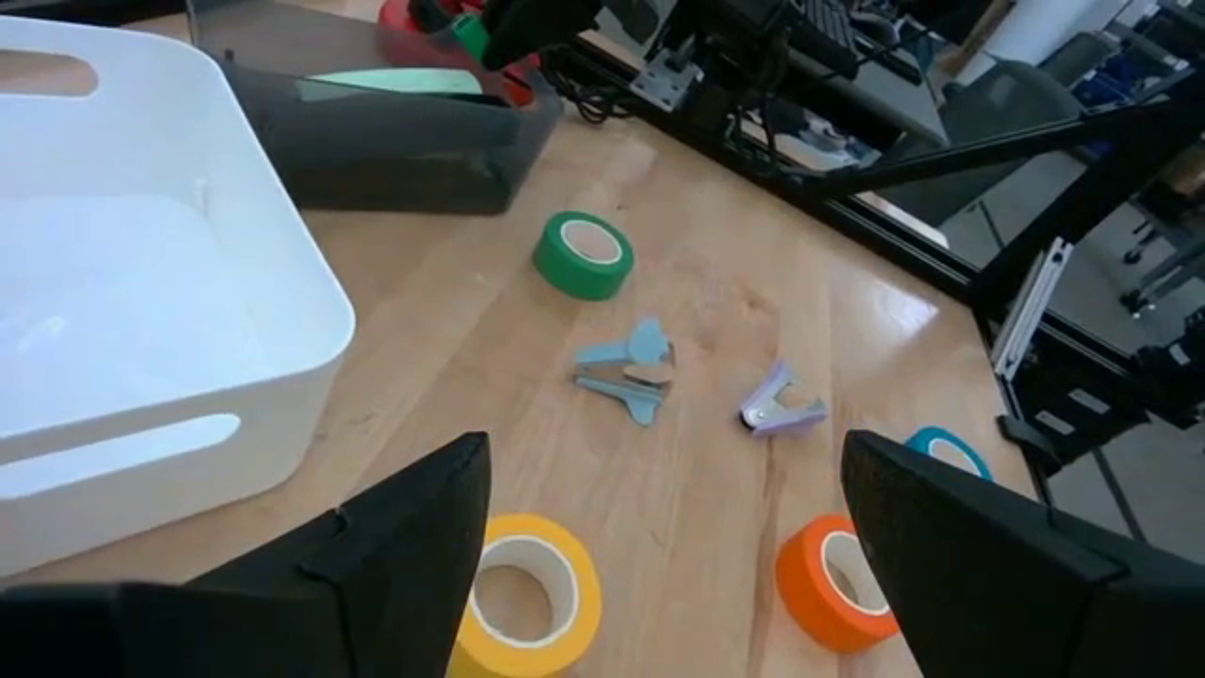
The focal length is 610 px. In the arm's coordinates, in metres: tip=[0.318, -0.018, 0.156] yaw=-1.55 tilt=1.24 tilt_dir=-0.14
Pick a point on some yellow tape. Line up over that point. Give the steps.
Yellow tape: pixel (533, 545)
Where the gripper would land: below the picture
Offset right in the picture ≈ 0.020 m
Offset up in the picture ≈ 0.060 m
Picture right, in the arm's axes = (cos(yaw), sin(yaw)) = (cos(-1.55), sin(-1.55)) = (0.021, -1.000)
Picture up, in the arm's axes = (-sin(yaw), cos(yaw)) = (1.000, 0.021)
Move = offset right × picture right + offset up × picture up = 0.020 × (0.021, -1.000) + 0.060 × (1.000, 0.021) = (0.060, -0.019) m
New position = tip + move = (0.318, -0.018) + (0.060, -0.019) = (0.378, -0.037) m
Distance to move = √(0.060² + (-0.019)²) = 0.063 m
Lined up before moving (within 0.02 m)? 0.063 ≥ 0.02, so no
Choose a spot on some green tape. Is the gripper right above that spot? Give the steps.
Green tape: pixel (584, 251)
Where the gripper would land: below the picture
Offset right in the picture ≈ 0.029 m
Offset up in the picture ≈ 0.262 m
Picture right, in the arm's axes = (cos(yaw), sin(yaw)) = (cos(-1.55), sin(-1.55)) = (0.021, -1.000)
Picture up, in the arm's axes = (-sin(yaw), cos(yaw)) = (1.000, 0.021)
Move = offset right × picture right + offset up × picture up = 0.029 × (0.021, -1.000) + 0.262 × (1.000, 0.021) = (0.263, -0.023) m
New position = tip + move = (0.318, -0.018) + (0.263, -0.023) = (0.581, -0.041) m
Distance to move = √(0.263² + (-0.023)²) = 0.264 m
Lined up (within 0.02 m)? 0.264 ≥ 0.02, so no
